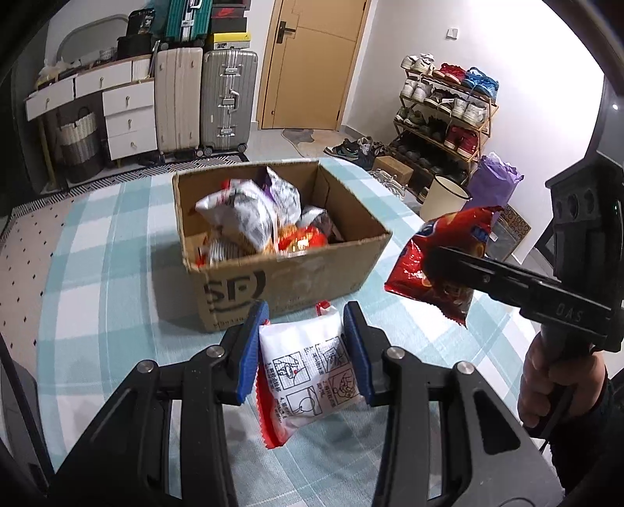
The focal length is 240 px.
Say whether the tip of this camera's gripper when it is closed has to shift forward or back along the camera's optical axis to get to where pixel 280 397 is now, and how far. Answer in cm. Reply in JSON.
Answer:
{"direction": "back", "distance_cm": 4.3}

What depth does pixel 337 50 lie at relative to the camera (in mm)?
1939

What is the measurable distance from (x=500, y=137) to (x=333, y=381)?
7.286 ft

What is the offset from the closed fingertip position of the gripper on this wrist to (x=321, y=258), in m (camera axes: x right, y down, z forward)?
(0.013, -0.023, 0.108)

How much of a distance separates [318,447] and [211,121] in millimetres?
1730

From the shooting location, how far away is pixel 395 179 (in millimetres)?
1694

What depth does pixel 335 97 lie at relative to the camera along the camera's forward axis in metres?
2.382

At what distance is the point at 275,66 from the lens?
1.811 meters

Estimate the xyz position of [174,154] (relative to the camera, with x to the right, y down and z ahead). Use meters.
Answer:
(-0.948, -0.655, 1.422)

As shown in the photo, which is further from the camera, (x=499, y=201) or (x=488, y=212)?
(x=499, y=201)

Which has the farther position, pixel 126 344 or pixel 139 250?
pixel 139 250

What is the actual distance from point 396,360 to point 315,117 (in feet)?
9.234

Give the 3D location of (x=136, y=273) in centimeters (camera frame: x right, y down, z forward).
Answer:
(-25.6, 4.0, 28.9)

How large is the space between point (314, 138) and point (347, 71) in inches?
38.76

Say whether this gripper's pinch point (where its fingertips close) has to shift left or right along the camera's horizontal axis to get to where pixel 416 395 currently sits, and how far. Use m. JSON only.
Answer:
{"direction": "right", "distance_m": 0.031}

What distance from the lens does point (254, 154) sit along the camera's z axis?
5.618ft

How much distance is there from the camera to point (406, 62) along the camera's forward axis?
147.4 centimetres

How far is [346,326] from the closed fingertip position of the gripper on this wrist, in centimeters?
3.1

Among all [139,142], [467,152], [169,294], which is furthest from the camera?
[467,152]

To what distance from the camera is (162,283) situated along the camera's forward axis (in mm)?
290

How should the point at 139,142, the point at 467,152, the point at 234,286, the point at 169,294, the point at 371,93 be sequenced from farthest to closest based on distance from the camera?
the point at 371,93 > the point at 467,152 > the point at 139,142 > the point at 169,294 > the point at 234,286

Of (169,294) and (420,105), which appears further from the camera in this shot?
(420,105)

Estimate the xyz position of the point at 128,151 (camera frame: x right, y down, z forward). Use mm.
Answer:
(-1237, -653, 1216)

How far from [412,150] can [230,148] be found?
1512mm

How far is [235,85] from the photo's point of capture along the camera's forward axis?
127.9cm

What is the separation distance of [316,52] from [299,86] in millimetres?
435

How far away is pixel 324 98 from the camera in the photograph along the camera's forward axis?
7.605ft
